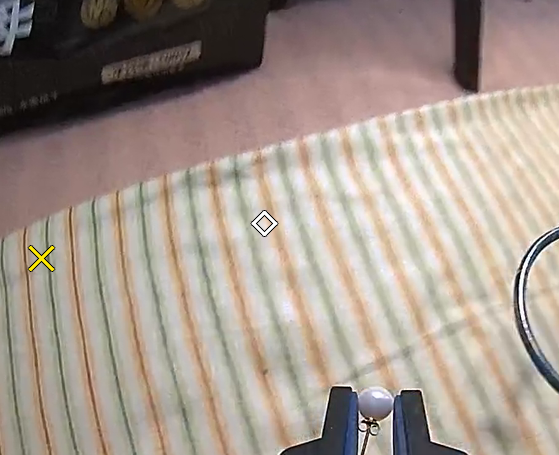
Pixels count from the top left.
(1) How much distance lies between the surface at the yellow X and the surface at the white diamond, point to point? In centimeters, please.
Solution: About 8.6 centimetres, straight-line.
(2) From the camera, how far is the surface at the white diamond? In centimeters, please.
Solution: Close to 19.4 centimetres.
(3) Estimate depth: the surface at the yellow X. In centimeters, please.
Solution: Roughly 18.1 centimetres.
